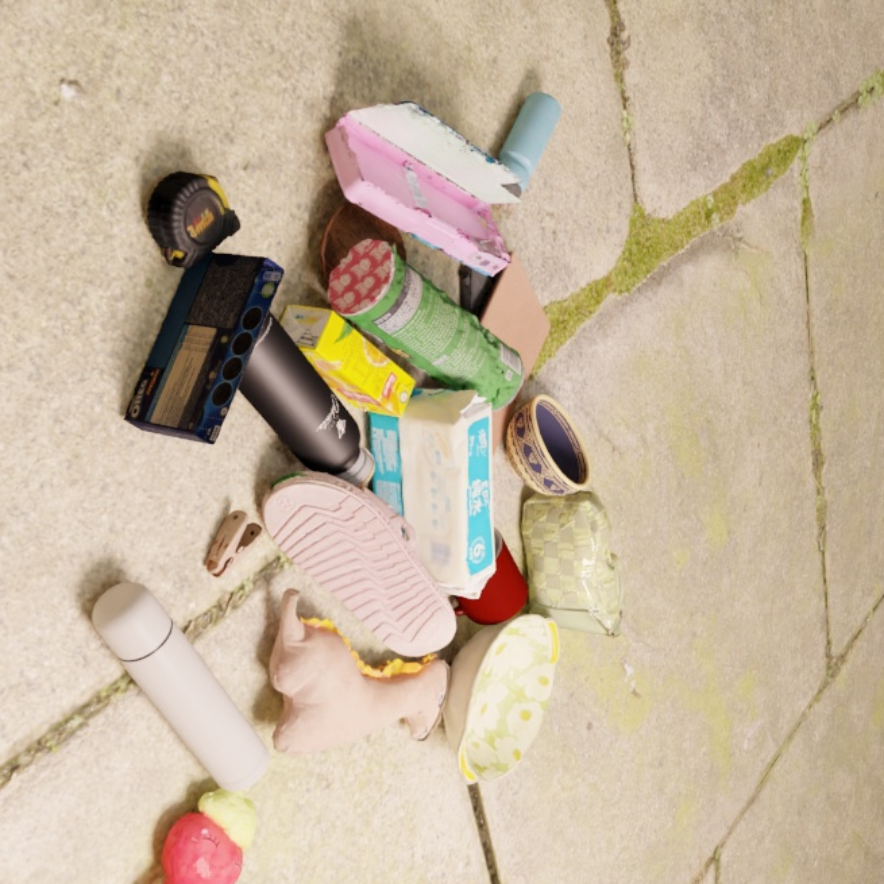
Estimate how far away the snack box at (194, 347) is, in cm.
95.2
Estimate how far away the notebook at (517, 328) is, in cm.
129.6
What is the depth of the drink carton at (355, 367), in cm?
109.9
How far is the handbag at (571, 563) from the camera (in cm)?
142.3
